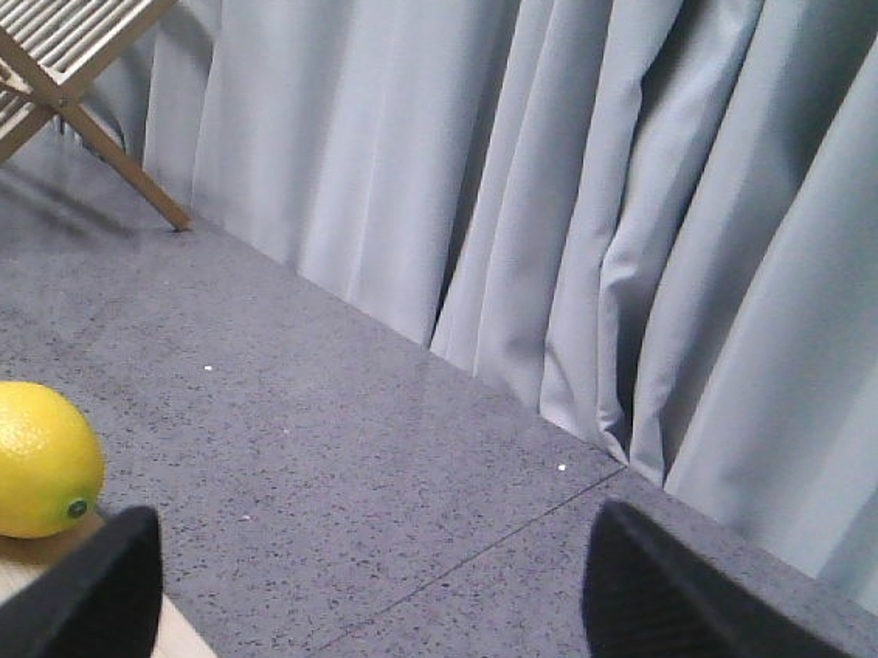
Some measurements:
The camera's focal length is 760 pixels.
Would you say the lemon is left or right of the gripper? Left.
Teleop check — nudging the hand 8cm forward, would it still be short of the lemon? Write 1 for yes and 0 for no. 1
